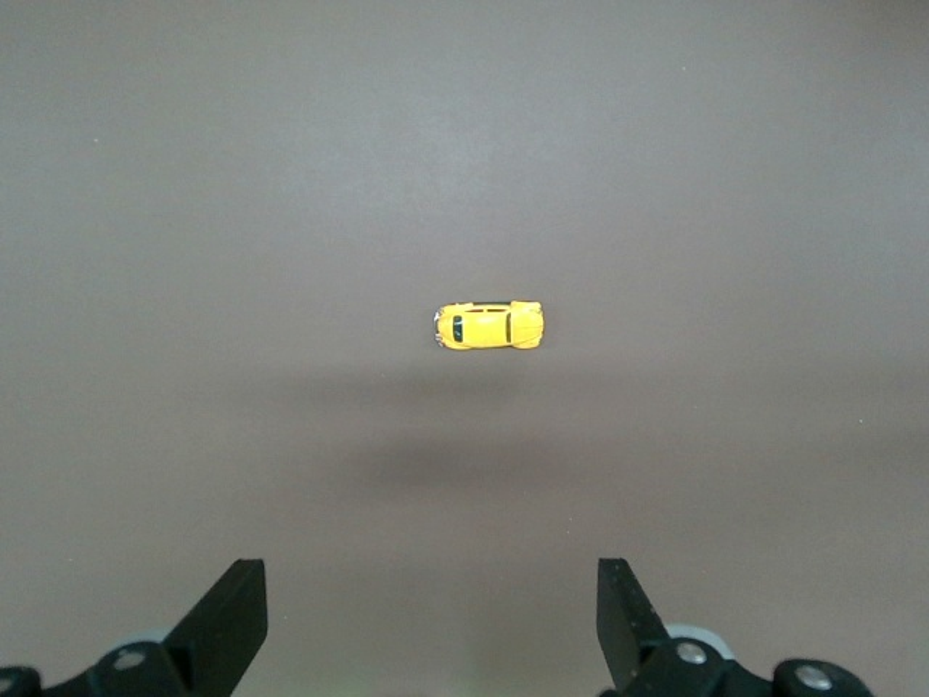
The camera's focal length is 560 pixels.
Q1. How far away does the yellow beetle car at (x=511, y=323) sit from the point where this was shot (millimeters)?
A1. It's about 555 millimeters away.

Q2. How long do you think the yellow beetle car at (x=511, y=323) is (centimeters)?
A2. About 10.7 centimeters.

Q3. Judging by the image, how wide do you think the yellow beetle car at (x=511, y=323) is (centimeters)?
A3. Approximately 4.5 centimeters.

